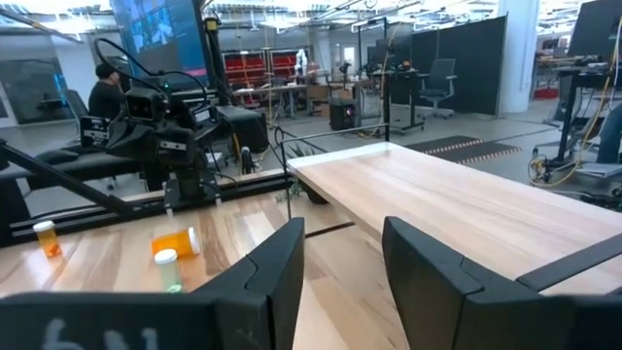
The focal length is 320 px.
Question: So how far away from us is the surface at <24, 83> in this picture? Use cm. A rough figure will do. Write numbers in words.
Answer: four hundred eleven centimetres

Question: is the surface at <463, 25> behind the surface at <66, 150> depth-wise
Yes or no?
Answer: yes

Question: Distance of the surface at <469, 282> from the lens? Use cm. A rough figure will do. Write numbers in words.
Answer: six centimetres

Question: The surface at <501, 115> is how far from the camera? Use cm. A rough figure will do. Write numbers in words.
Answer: five hundred twenty-six centimetres

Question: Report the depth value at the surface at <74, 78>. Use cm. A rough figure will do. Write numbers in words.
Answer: four hundred thirty centimetres

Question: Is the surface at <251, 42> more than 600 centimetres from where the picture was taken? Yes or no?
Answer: no

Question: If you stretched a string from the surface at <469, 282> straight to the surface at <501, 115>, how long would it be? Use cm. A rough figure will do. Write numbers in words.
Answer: six hundred thirteen centimetres

